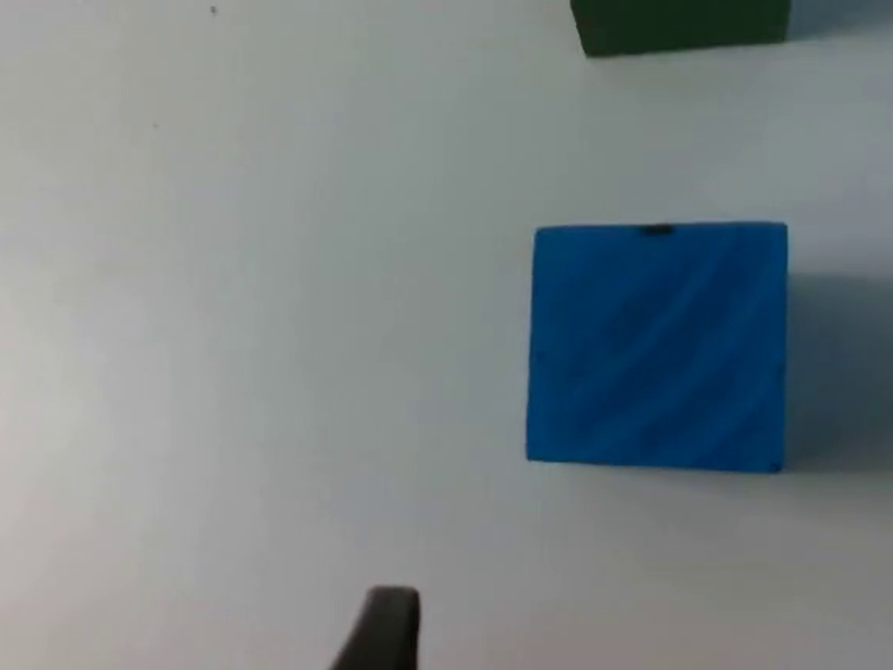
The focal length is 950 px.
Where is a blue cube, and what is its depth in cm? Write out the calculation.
Position in the image: (658, 347)
Edges: (530, 341), (786, 348)
Apparent size = sqrt((786 - 530)**2 + (348 - 341)**2) = 256 px
Physical size ~ 4.8 cm
Depth = focal length * physical size / apparent size = 950 * 4.8 / 256 = 17.8 cm
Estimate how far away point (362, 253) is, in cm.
26.8
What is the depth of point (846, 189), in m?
0.233
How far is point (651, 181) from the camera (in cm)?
24.7
